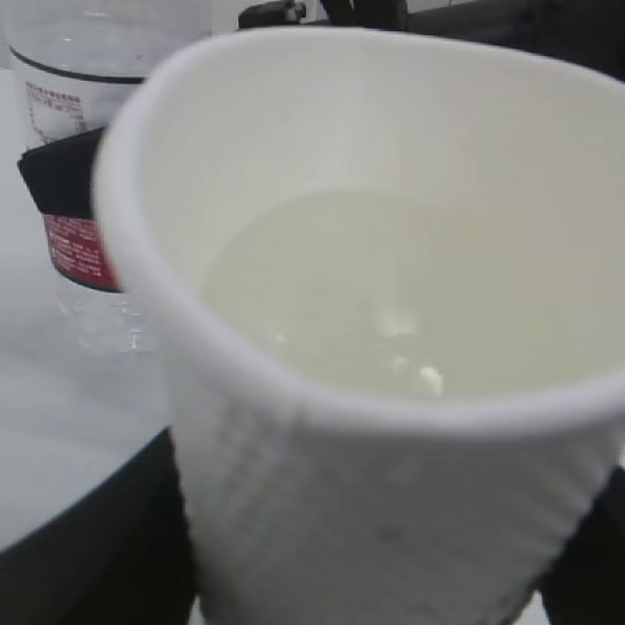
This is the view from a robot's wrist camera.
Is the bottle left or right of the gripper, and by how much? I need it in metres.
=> That's 0.083 metres to the left.
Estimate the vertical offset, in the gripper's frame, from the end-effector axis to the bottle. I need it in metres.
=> 0.070 metres up relative to the gripper axis.
